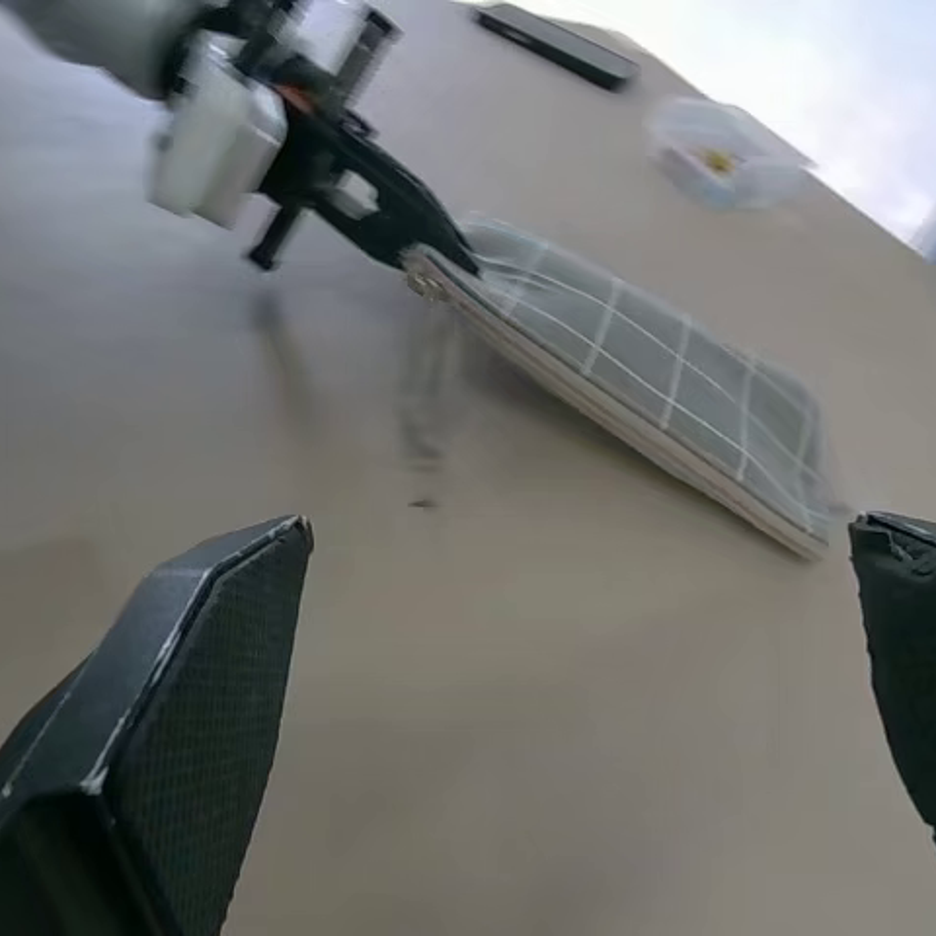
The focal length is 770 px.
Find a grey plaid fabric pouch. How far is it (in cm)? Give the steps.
Position in the image: (714, 414)
Opposite edges: (480, 267), (830, 487)
Span in pixels = √((830 - 480)² + (487 - 267)²) = 413 px
True span ≈ 20.2 cm
Depth = focal length · true span / span in pixels = 770 · 20.2 / 413 = 37.7 cm
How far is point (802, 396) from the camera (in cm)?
41.9
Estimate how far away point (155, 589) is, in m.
0.074
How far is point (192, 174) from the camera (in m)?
0.263
